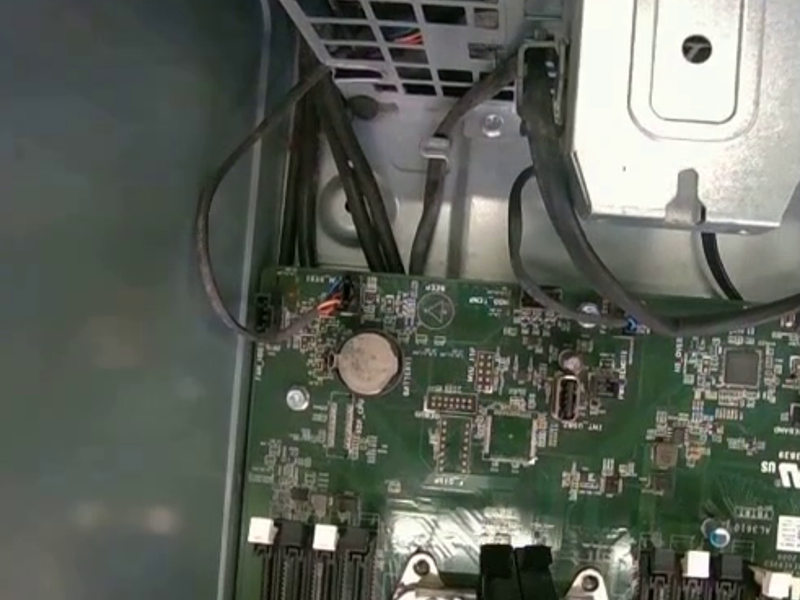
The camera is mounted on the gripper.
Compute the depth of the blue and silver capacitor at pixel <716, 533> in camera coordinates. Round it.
~20 cm
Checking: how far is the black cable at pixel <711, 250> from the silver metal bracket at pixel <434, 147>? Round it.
~10 cm
